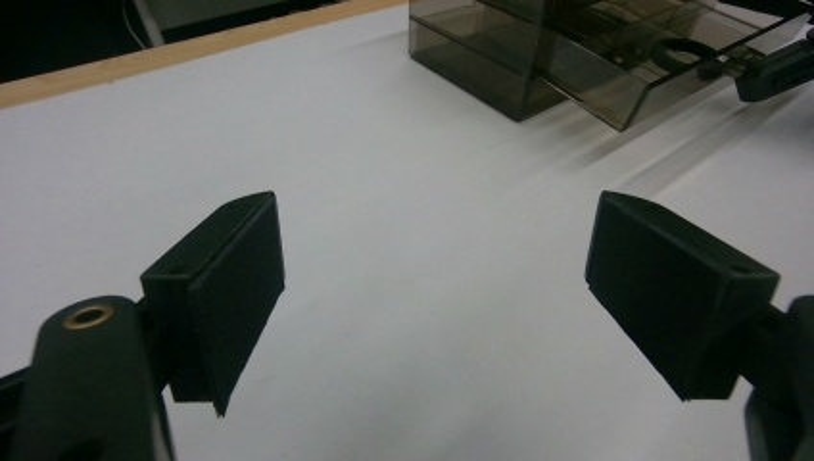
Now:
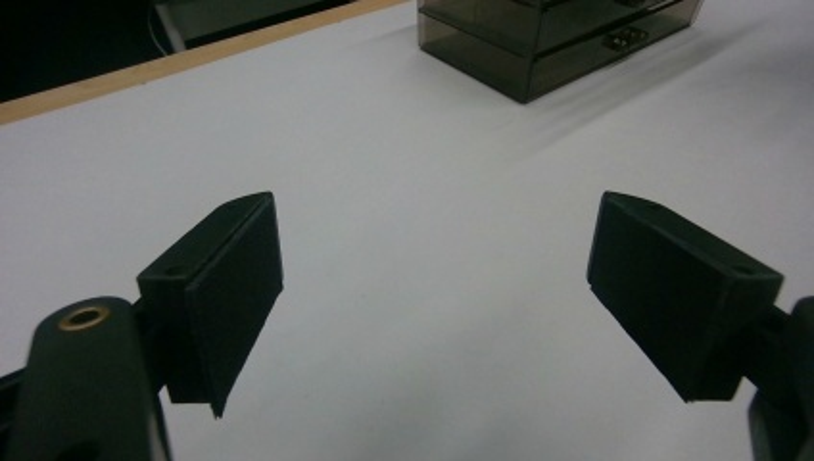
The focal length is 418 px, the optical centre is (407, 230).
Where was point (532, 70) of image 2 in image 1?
[529, 87]
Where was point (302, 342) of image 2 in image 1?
[280, 385]
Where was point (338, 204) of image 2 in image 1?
[323, 225]
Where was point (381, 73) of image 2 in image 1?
[369, 82]
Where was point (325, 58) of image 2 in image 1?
[311, 62]
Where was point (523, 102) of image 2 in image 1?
[517, 120]
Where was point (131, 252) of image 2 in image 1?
[90, 274]
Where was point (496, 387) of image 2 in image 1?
[492, 440]
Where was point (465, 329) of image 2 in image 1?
[459, 372]
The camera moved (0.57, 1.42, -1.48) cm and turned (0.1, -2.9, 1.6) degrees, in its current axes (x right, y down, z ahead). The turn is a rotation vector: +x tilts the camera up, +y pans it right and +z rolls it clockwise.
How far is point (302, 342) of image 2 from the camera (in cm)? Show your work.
In image 1: (280, 385)
Lens distortion: small
Without the rotation = (280, 385) rotated by (-0.1, 2.9, -1.6) degrees = (307, 387)
Parallax in y = 387 − 342 = 45 px
Pixels from centre = 387 − 230 = 157 px
Depth = (focal length × move down − pixels from centre × move ahead) ÷ parallax = (418 × 1.42 − 157 × (-1.48)) ÷ 45 = (593.56 − (-232.36)) ÷ 45 = 825.92 ÷ 45 = 18.4 cm
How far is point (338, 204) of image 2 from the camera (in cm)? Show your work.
In image 1: (323, 225)
Lens distortion: small
Without the rotation = (323, 225) rotated by (-0.1, 2.9, -1.6) degrees = (345, 228)
Parallax in y = 228 − 204 = 24 px
Pixels from centre = 228 − 230 = -2 px
Depth = (focal length × move down − pixels from centre × move ahead) ÷ parallax = (418 × 1.42 − (-2) × (-1.48)) ÷ 24 = (593.56 − 2.96) ÷ 24 = 590.6 ÷ 24 = 24.6 cm
